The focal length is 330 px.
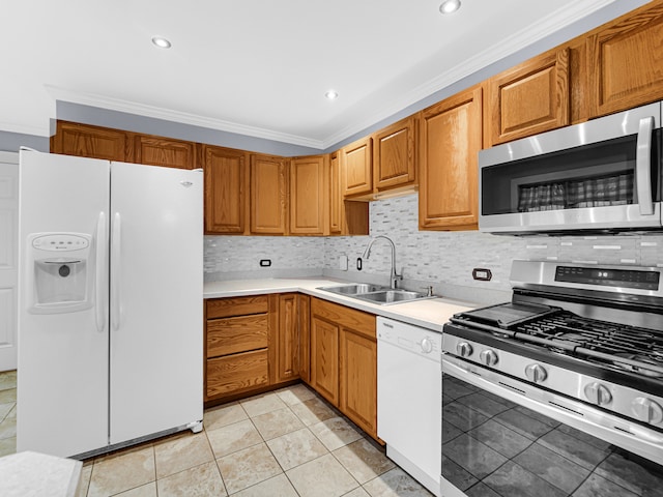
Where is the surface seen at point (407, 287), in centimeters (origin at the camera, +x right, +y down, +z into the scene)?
(61, 31, 262)

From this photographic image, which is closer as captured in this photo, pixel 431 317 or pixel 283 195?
pixel 431 317

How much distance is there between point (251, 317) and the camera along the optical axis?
2.63 m

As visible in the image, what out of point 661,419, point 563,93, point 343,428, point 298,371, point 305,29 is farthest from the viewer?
point 298,371

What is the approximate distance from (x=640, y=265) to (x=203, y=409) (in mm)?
2756

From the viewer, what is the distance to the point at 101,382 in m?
1.93

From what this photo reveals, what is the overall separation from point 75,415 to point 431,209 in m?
2.40

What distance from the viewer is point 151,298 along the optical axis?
2.07m

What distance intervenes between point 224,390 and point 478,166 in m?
2.36

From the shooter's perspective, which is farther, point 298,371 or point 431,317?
point 298,371

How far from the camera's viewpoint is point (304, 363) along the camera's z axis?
2807 millimetres

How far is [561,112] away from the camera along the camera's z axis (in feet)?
4.62

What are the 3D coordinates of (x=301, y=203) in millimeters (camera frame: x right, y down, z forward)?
(-287, -438, 3193)

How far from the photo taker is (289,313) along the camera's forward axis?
2.80 meters

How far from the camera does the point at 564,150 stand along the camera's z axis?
136 cm

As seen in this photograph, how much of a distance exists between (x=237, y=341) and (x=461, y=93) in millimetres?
2288

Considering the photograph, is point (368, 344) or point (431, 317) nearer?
point (431, 317)

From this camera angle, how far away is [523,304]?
1.73m

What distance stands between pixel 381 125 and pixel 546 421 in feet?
8.10

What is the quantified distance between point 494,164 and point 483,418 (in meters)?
1.15

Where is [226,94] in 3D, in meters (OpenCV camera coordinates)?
(-0.82, -1.20, 2.57)

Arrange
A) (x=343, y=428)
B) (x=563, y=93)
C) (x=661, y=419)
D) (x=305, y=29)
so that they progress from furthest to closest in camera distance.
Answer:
1. (x=343, y=428)
2. (x=305, y=29)
3. (x=563, y=93)
4. (x=661, y=419)

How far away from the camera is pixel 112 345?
1.96 metres
